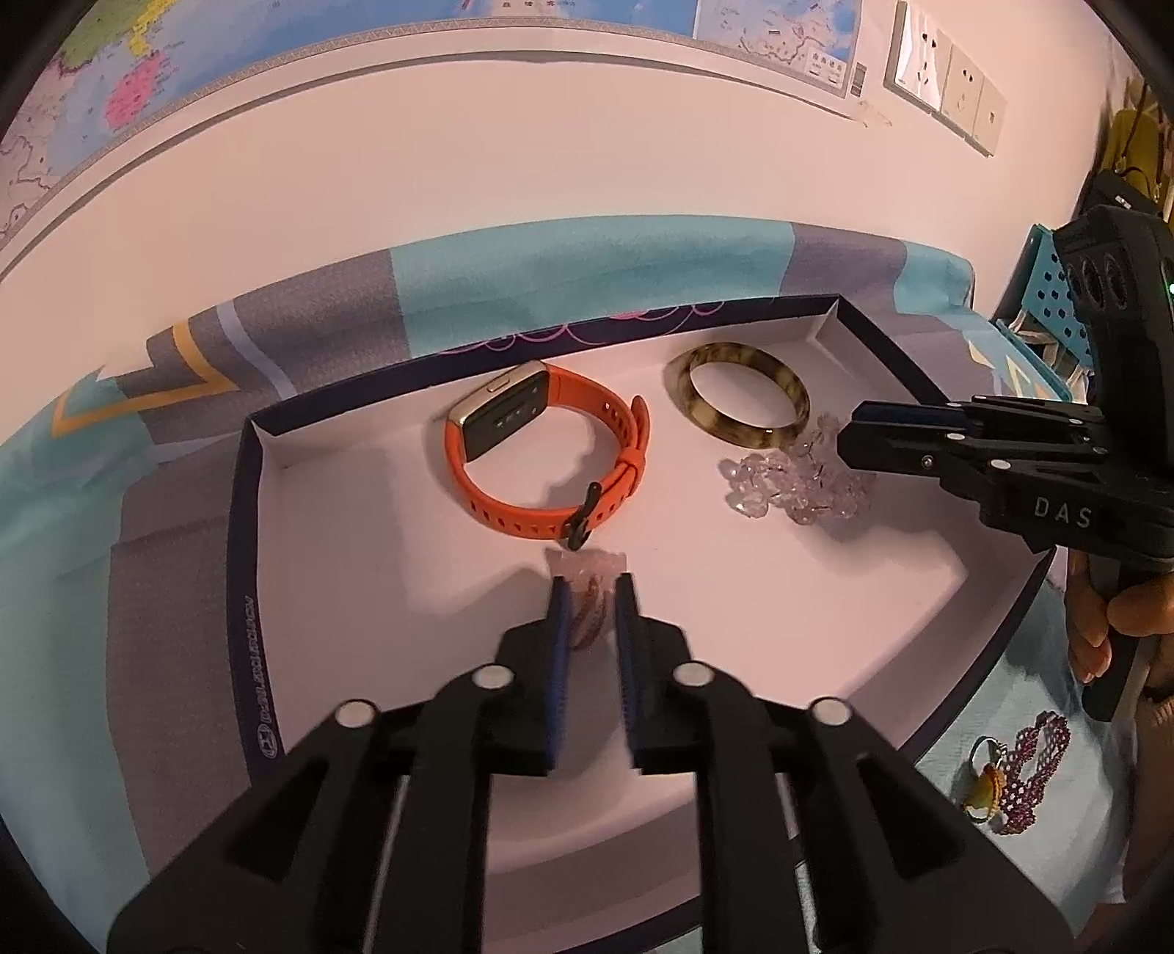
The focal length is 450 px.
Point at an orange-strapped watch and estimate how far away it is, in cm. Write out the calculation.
Position in the image: (499, 409)
Endpoints: (446, 421), (638, 485)
Apparent size = sqrt((638 - 446)**2 + (485 - 421)**2) = 202 px
Real size ~ 6.6 cm
Depth = focal length * real size / apparent size = 450 * 6.6 / 202 = 14.7 cm
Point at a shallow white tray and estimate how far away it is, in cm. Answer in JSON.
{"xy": [385, 594], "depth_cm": 12.7}
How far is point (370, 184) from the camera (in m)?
0.16
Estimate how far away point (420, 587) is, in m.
0.13
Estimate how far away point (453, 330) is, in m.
0.21
